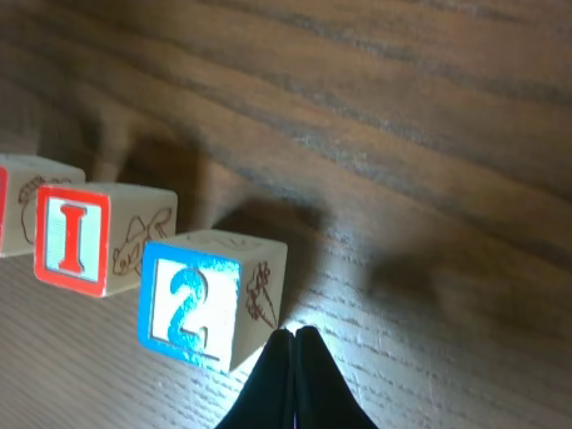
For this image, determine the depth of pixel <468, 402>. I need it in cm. About 10.8cm.
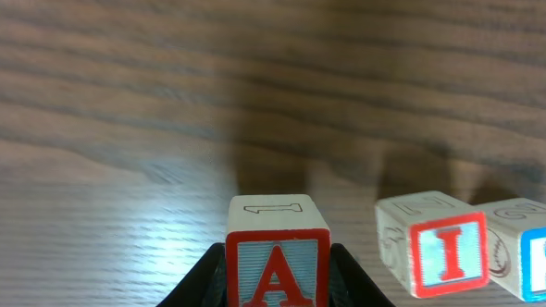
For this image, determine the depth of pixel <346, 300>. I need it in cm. About 6.9cm.
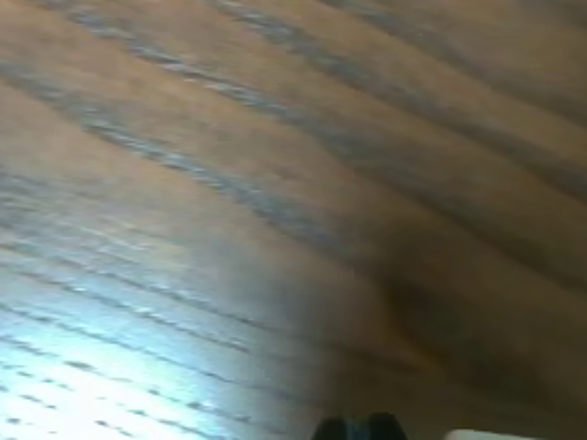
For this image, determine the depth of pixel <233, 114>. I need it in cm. About 11.5cm.
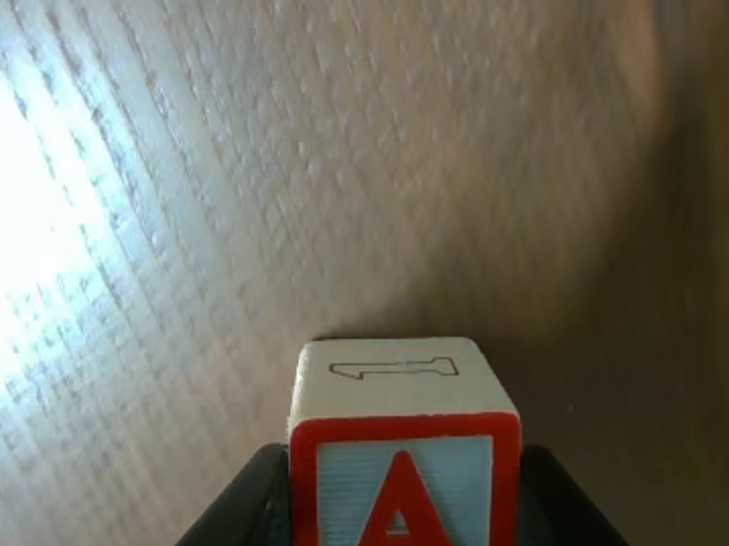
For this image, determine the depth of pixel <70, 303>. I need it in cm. About 10.8cm.
